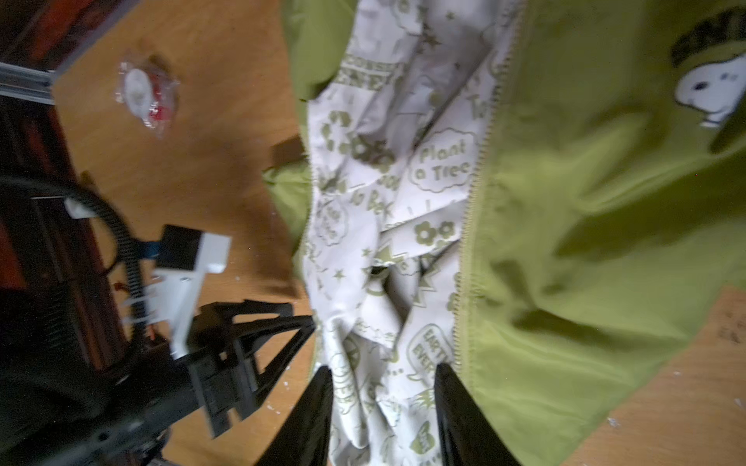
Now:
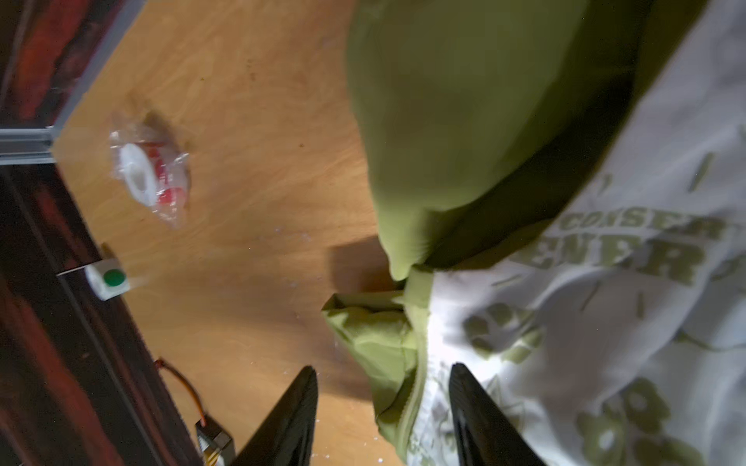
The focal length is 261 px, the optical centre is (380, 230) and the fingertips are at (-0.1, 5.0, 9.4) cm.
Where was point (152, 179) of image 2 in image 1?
[149, 96]
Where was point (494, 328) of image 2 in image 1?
[332, 127]
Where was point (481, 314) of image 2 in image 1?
[326, 120]
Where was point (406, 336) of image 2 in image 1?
[304, 169]
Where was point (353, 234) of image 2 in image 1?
[288, 134]
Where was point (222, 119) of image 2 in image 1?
[208, 58]
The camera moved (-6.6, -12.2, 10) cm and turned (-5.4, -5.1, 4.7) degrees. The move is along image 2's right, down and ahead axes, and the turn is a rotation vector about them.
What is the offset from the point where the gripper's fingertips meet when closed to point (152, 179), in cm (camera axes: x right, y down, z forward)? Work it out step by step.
Match in image 1: (149, 96)
Lens distortion: small, but non-square pixels can throw off triangulation
Depth ≈ 23.5 cm
Right of the camera ≈ -20.6 cm
Down from the camera ≈ -4.3 cm
From the fingertips = (right, down, depth) − fingertips = (-20.6, -4.3, 23.5) − (-0.1, 5.0, 9.4) = (-20.5, -9.3, 14.1) cm
Would closing now pinch that exact spot? no
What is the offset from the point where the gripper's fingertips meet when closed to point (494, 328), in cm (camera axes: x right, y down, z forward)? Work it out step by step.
Match in image 1: (332, 127)
Lens distortion: small, but non-square pixels can throw off triangulation
Depth ≈ 9.3 cm
Right of the camera ≈ 4.1 cm
Down from the camera ≈ 3.3 cm
From the fingertips = (right, down, depth) − fingertips = (4.1, 3.3, 9.3) − (-0.1, 5.0, 9.4) = (4.2, -1.7, -0.1) cm
Would closing now pinch that exact spot? maybe
